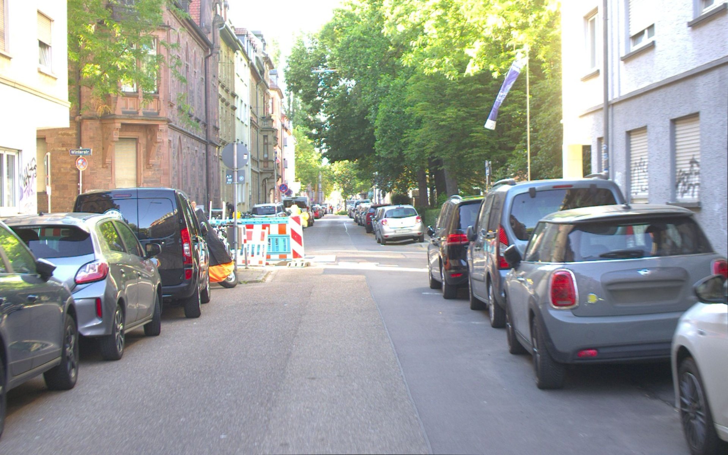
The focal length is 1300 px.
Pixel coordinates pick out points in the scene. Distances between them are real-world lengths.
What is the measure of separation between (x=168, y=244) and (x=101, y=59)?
28587 mm

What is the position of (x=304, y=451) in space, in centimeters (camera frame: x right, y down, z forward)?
(-35, 139, 796)

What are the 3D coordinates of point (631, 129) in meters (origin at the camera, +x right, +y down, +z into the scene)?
(5.21, -1.80, 25.07)

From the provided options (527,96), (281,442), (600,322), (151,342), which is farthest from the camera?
(527,96)

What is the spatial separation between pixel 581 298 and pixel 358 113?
69417mm

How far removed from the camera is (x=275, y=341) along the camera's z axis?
14.4 m

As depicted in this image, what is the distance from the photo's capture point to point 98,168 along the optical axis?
40802 mm

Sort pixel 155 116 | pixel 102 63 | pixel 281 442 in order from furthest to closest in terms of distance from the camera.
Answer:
1. pixel 155 116
2. pixel 102 63
3. pixel 281 442

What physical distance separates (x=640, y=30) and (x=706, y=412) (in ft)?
58.6

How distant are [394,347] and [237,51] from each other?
64.9 meters

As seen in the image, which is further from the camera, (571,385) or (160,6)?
(160,6)

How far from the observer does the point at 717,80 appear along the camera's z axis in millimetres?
19101

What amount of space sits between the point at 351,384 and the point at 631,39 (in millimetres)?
15780

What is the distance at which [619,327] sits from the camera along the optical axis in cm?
1003

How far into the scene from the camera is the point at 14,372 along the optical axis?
8747mm

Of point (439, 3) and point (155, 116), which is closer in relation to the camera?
point (439, 3)

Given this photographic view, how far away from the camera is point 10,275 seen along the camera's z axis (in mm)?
9142

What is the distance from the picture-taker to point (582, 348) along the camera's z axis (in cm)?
1005

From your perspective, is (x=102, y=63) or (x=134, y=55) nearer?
(x=134, y=55)

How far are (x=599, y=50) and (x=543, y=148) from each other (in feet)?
70.1

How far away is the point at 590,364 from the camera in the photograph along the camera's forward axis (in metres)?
10.00

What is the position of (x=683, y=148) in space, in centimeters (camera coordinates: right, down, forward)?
(525, -121, 2123)

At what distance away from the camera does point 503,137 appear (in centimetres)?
5614
